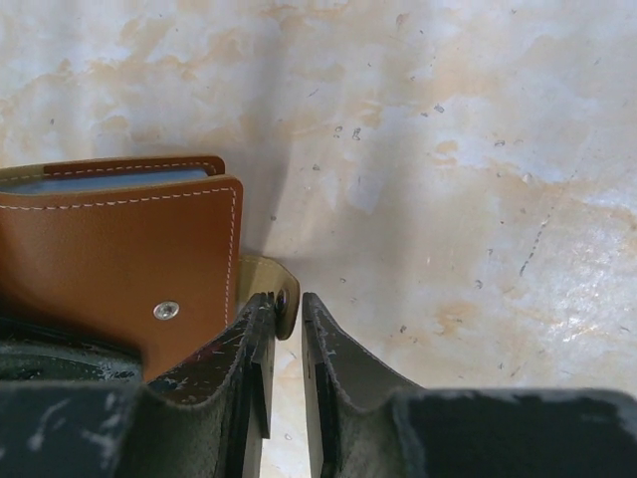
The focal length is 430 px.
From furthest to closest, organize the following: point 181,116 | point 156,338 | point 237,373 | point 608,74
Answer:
1. point 181,116
2. point 156,338
3. point 608,74
4. point 237,373

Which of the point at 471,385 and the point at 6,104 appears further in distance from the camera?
the point at 6,104

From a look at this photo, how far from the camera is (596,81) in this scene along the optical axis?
13.1cm

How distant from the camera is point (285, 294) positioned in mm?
166

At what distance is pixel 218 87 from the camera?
0.542ft

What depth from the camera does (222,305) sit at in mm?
158

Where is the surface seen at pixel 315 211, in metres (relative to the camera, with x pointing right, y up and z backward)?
(-0.002, 0.010, -0.163)

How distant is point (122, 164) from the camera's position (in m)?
0.136

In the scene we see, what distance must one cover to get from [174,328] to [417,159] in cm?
10.5

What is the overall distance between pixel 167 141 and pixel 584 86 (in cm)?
14.9

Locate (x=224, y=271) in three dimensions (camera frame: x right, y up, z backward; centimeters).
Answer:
(-3.3, -1.1, -14.8)

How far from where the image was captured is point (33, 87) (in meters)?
0.191

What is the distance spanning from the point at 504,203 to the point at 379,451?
12.4 cm

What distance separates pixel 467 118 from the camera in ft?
0.467

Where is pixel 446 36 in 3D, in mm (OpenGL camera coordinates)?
(41, 65, -140)

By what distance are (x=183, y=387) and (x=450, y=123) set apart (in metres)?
0.117

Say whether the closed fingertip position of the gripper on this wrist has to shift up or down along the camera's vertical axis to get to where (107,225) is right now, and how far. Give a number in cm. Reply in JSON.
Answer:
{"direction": "up", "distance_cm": 2.5}

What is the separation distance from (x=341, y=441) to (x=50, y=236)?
0.104 meters

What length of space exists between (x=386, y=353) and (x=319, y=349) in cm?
7.9

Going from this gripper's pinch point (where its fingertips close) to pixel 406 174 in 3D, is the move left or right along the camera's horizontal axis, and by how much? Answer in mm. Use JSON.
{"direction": "right", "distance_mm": 42}

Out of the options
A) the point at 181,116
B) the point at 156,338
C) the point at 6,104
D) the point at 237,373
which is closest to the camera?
the point at 237,373

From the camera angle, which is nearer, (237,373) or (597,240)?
(237,373)

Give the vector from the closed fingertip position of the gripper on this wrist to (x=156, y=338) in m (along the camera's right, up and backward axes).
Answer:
(-0.047, -0.014, -0.003)

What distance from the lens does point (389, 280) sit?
0.160m

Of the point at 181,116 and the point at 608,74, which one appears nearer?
the point at 608,74

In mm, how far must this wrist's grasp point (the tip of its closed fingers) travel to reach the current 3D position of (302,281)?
23

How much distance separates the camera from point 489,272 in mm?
149
